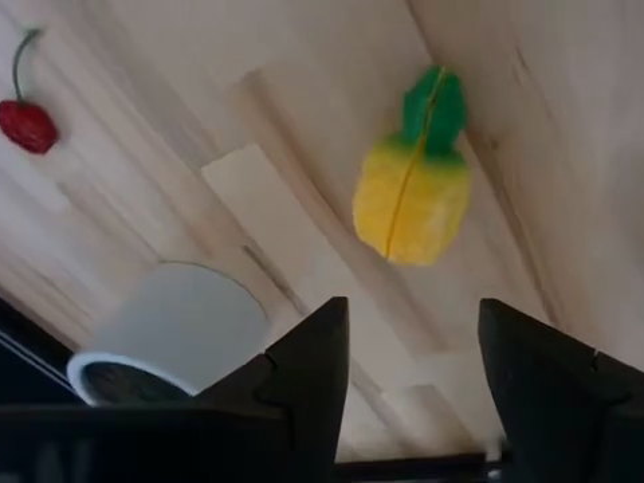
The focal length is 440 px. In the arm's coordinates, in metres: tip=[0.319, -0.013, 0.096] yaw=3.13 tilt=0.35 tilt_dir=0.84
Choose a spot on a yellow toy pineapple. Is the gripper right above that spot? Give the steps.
Yellow toy pineapple: pixel (409, 201)
Where the gripper would land: (448, 185)
Gap right in the image ~ -0.014 m
Gap up in the image ~ -0.005 m
Image right, in the arm's axes = (cos(yaw), sin(yaw)) = (cos(3.13), sin(3.13)) = (-1.000, 0.012)
Image up, in the arm's axes = (-sin(yaw), cos(yaw)) = (-0.012, -1.000)
Move = gap right * image right + gap up * image up = -0.014 * (-1.000, 0.012) + (-0.005) * (-0.012, -1.000) = (0.014, 0.005) m
Target = tip + move = (0.319, -0.013) + (0.014, 0.005) = (0.333, -0.008) m
Length of the move = sqrt(0.014**2 + 0.005**2) = 0.015 m
Lined up (within 0.02 m)? 0.015 < 0.02, so yes
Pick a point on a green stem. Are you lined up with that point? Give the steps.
Green stem: pixel (34, 32)
Where the gripper would land: (448, 185)
Gap right in the image ~ -0.197 m
Gap up in the image ~ 0.047 m
Image right, in the arm's axes = (cos(yaw), sin(yaw)) = (cos(3.13), sin(3.13)) = (-1.000, 0.012)
Image up, in the arm's axes = (-sin(yaw), cos(yaw)) = (-0.012, -1.000)
Move = gap right * image right + gap up * image up = -0.197 * (-1.000, 0.012) + 0.047 * (-0.012, -1.000) = (0.196, -0.049) m
Target = tip + move = (0.319, -0.013) + (0.196, -0.049) = (0.515, -0.062) m
Length of the move = sqrt(0.196**2 + (-0.049)**2) = 0.202 m
Lined up (within 0.02 m)? 0.202 >= 0.02, so no
